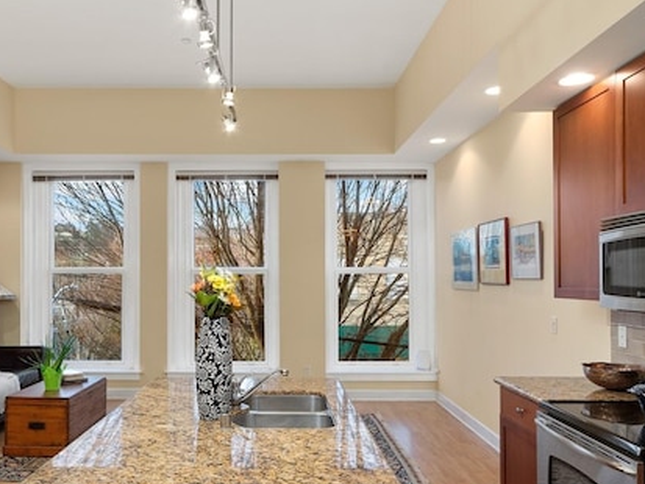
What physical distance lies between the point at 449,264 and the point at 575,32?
3.44m

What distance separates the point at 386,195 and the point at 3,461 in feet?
14.7

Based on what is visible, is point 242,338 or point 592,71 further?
point 242,338

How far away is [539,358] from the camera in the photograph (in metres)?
3.70

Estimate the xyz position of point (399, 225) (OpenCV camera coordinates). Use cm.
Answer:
(84, -18, 623)

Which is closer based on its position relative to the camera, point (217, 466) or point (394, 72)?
point (217, 466)

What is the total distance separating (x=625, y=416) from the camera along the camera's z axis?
2107 mm

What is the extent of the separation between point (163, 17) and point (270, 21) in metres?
0.80

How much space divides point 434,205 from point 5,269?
4.76m

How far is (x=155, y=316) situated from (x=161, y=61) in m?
2.59

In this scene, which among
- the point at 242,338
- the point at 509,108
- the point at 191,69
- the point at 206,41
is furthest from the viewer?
the point at 242,338

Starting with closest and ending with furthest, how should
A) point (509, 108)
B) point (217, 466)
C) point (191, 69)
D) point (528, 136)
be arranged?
point (217, 466) → point (509, 108) → point (528, 136) → point (191, 69)

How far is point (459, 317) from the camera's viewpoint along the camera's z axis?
5292 mm

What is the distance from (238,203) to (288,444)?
4.60 m

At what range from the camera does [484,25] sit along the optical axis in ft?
10.8

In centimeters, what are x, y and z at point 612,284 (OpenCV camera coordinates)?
(121, 18, 241)

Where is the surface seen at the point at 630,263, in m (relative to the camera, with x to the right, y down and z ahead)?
(1.21, 0.09, 2.28)

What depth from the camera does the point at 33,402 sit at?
3784 millimetres

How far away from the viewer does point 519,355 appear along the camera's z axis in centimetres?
399

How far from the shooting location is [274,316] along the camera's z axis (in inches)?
236

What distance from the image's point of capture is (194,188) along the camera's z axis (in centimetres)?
597

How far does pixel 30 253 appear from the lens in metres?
5.77
